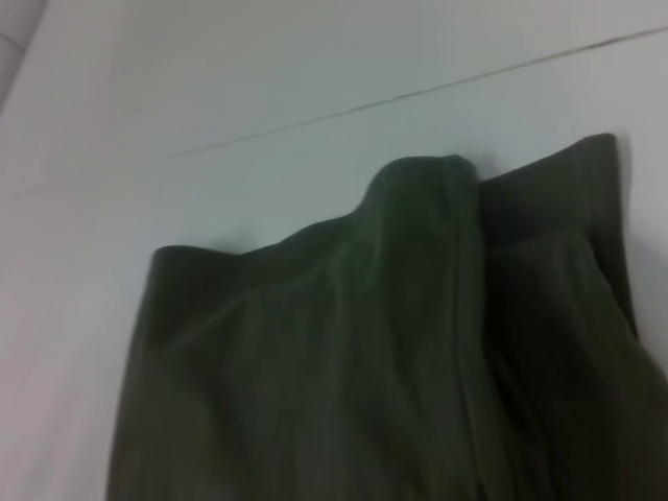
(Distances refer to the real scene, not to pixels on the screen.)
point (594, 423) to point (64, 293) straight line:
41.5 cm.
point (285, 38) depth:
47.0 cm.
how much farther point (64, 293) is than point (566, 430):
27.5 cm.
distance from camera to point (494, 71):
34.0 cm.
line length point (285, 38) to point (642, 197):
29.7 cm.
